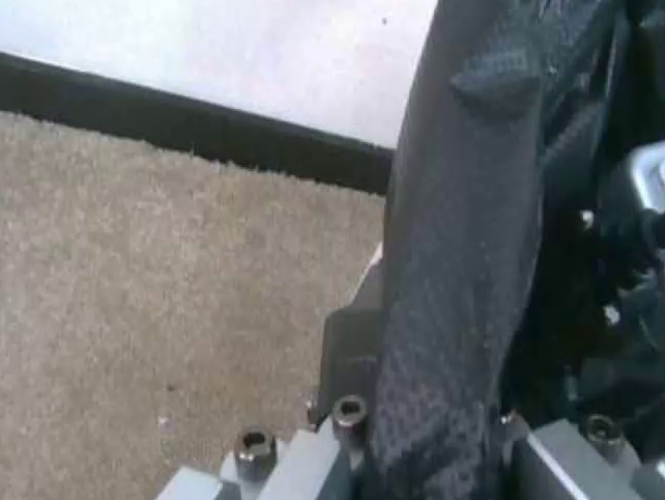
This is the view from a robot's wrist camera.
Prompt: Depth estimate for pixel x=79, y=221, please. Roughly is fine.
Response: 49cm.

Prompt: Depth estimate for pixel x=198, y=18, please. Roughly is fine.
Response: 47cm.

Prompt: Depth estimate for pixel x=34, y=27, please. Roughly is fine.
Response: 47cm.

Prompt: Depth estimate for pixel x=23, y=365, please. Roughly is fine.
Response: 42cm.

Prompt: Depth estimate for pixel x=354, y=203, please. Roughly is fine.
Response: 58cm.

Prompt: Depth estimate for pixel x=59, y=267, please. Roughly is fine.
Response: 46cm.

